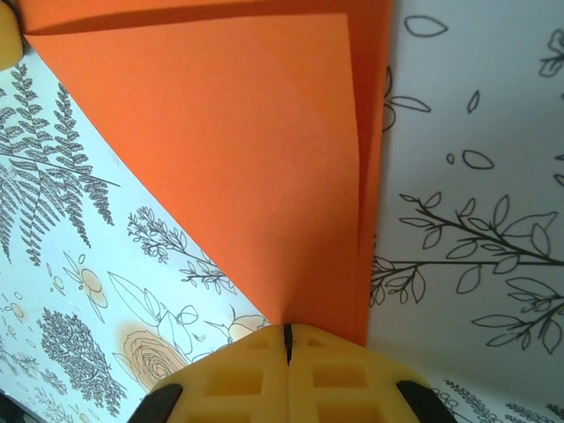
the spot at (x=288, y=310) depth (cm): 8.9
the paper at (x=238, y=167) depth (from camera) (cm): 7.8
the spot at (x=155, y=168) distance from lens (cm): 9.1
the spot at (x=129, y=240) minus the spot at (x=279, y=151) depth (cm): 3.9
